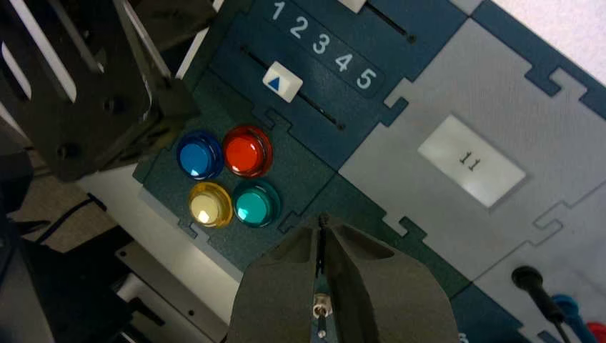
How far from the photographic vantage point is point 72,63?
0.086 metres

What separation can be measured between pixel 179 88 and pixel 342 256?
74 mm

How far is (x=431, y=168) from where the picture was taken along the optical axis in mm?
163

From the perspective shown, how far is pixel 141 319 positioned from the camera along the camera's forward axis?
0.397 metres

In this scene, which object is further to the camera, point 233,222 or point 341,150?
point 233,222

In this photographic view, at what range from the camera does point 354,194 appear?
0.177 meters

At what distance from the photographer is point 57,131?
0.094 m

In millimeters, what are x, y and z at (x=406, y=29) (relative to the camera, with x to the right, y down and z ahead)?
(52, -69, 149)

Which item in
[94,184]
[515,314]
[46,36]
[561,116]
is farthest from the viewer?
[94,184]

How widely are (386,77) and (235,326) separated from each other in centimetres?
13.5

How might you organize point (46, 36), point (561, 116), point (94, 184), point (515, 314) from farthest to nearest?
point (94, 184) > point (515, 314) > point (561, 116) > point (46, 36)

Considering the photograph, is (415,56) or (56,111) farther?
(415,56)

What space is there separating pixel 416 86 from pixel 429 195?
0.195ft

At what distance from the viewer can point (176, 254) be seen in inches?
13.20

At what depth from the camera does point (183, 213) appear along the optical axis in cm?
21.3

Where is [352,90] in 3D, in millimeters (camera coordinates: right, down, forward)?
(28, -43, 163)

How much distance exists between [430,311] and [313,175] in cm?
11.7

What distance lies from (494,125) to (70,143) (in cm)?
17.8

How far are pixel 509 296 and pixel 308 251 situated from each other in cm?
14.3

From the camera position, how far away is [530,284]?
0.506ft

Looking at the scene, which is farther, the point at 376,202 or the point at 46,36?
the point at 376,202

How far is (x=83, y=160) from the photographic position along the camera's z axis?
93 mm

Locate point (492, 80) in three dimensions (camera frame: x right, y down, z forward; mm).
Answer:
(92, -43, 146)
